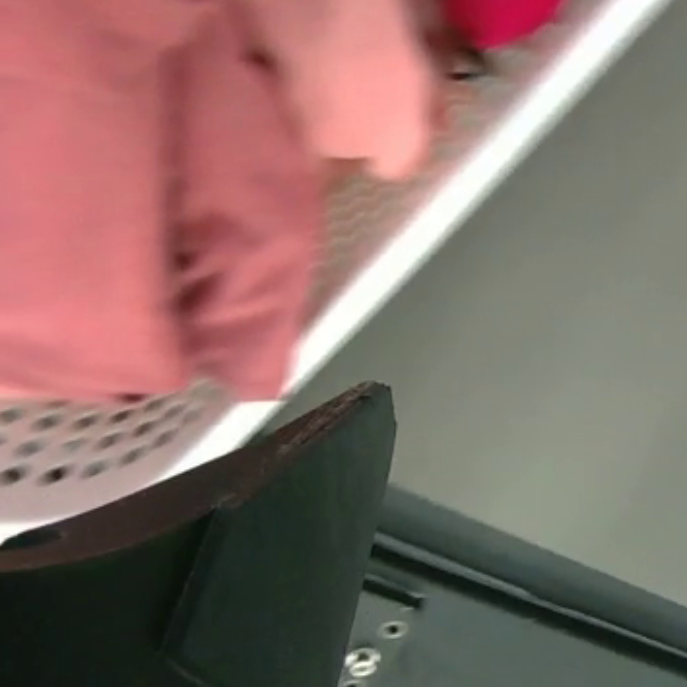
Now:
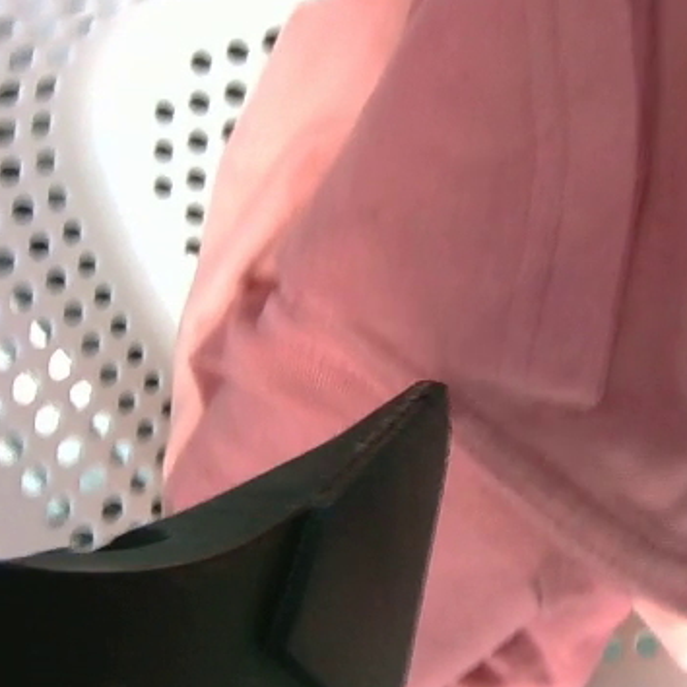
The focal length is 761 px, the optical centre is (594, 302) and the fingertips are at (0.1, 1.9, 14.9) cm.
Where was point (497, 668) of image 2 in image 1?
[202, 274]
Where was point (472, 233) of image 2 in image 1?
out of view
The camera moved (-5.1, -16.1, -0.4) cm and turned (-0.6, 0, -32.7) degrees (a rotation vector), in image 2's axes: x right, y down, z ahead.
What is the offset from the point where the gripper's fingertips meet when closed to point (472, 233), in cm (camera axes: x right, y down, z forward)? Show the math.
Match in image 1: out of view, so can't triangulate
Depth by eye ≈ 14.3 cm
Right of the camera = (x − centre x) × depth ÷ focal length = (472 − 594) × 14.3 ÷ 761 = -2.3 cm
Down from the camera = (y − centre y) × depth ÷ focal length = (233 − 302) × 14.3 ÷ 761 = -1.3 cm
From the fingertips = (right, down, depth) − fingertips = (-2.3, -1.3, 14.3) − (0.1, 1.9, 14.9) = (-2.4, -3.2, -0.6) cm
If I closed now, would that point be between the fingertips? no
